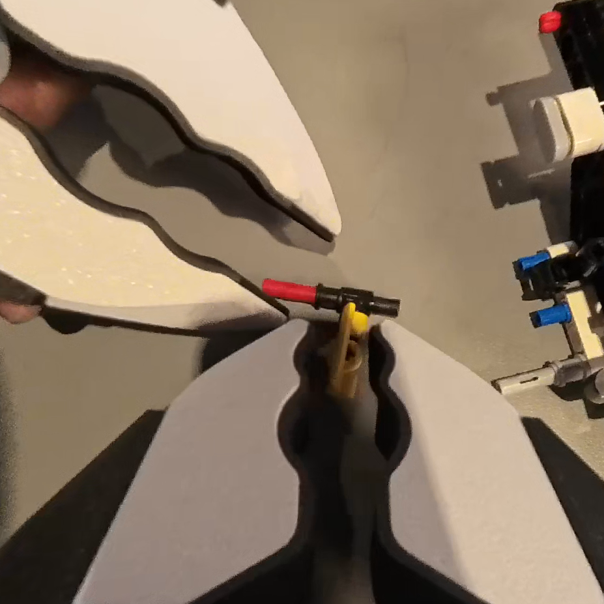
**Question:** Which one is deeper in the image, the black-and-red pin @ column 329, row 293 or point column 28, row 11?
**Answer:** black-and-red pin @ column 329, row 293

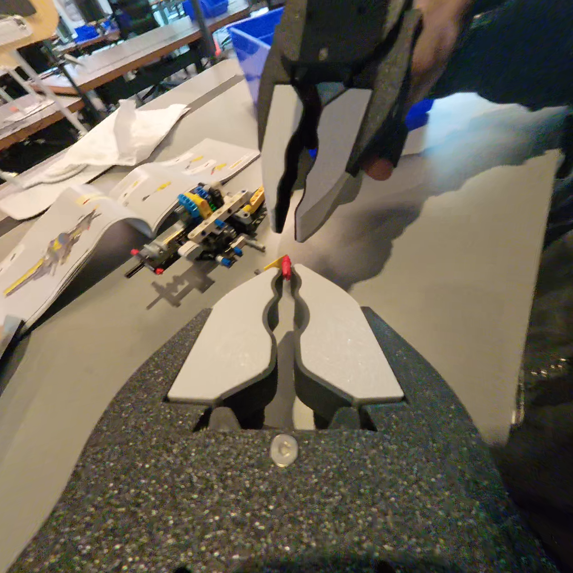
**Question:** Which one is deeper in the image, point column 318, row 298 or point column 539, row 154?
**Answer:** point column 539, row 154

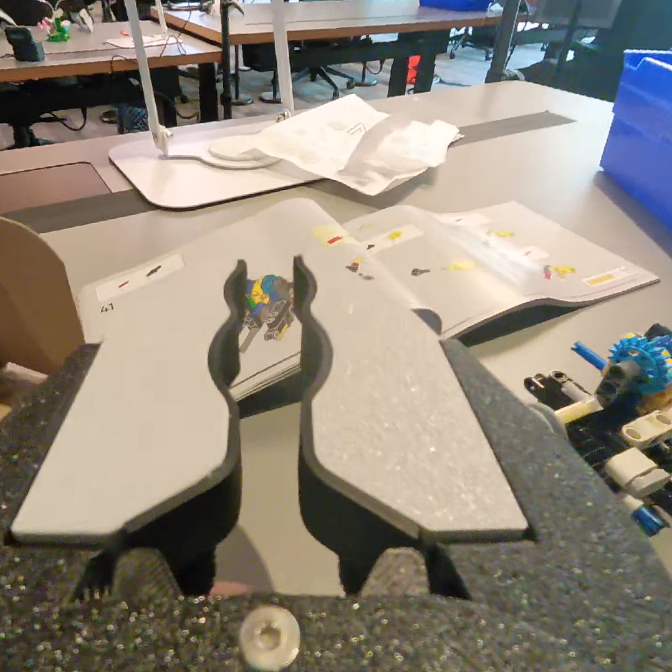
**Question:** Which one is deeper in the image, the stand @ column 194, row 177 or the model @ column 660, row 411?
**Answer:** stand

